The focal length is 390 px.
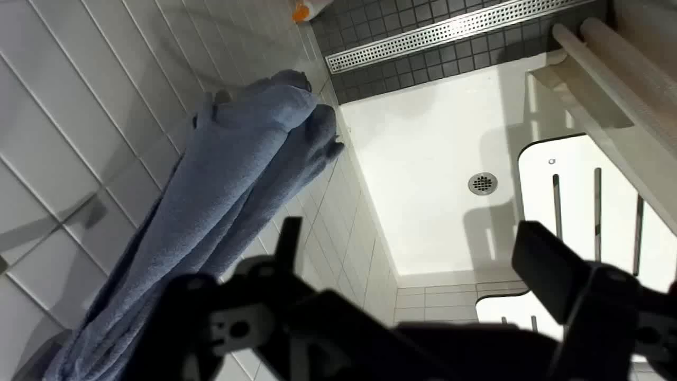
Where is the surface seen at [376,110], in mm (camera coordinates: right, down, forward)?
(145, -315, 1518)

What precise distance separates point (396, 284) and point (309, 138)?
4.403 feet

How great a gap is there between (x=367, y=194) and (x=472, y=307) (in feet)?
2.245

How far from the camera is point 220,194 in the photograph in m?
0.545

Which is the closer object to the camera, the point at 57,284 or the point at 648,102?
the point at 57,284

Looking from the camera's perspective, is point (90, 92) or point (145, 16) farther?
point (145, 16)

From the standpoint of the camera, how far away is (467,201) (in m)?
1.669

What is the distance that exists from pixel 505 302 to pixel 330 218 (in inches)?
24.94

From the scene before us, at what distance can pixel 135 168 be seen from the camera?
1.779 ft

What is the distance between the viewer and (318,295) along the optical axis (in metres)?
0.095

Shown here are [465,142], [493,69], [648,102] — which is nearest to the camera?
[648,102]

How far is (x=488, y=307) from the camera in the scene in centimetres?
129.8

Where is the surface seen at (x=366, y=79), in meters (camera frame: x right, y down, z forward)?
(0.105, -0.424, 1.482)

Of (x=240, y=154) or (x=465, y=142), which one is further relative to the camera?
(x=465, y=142)

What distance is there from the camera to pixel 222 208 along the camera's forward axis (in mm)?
543

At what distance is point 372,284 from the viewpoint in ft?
5.175

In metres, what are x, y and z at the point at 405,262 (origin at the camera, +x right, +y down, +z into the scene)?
(0.330, 0.360, 1.934)

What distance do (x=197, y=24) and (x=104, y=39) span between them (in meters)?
0.228

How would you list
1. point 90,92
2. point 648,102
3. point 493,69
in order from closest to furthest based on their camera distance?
point 90,92 → point 648,102 → point 493,69

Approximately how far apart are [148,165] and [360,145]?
1.122 meters

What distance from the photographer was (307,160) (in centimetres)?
75.7

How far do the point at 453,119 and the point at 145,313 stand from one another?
1297 mm

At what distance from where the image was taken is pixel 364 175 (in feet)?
5.540
